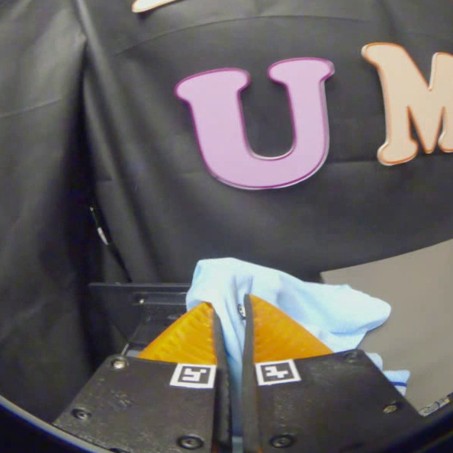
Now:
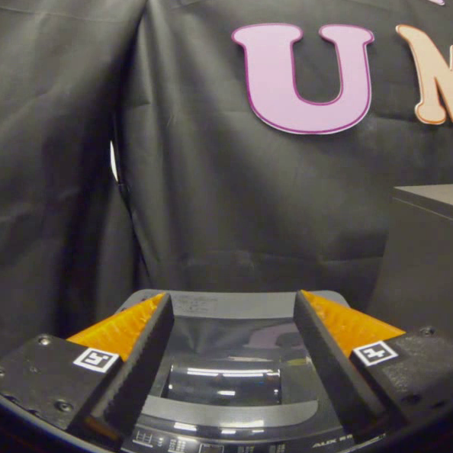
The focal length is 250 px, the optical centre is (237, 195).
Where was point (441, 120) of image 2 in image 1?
[410, 156]
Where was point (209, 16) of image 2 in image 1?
[151, 61]
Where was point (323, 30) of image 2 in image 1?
[273, 69]
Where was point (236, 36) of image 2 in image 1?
[180, 90]
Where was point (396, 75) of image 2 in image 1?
[360, 110]
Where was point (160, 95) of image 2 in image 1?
[121, 166]
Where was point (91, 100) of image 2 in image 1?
[60, 197]
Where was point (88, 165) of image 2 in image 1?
[77, 252]
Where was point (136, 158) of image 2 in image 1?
[114, 229]
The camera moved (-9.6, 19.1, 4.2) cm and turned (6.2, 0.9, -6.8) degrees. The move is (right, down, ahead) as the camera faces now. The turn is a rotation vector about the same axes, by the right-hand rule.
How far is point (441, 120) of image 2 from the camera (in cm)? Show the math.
Same point in image 1: (410, 156)
Lens distortion: too large to triangulate
Depth: about 40.5 cm
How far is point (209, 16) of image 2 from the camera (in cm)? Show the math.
Same point in image 1: (151, 61)
Lens distortion: too large to triangulate
Depth: about 43.2 cm
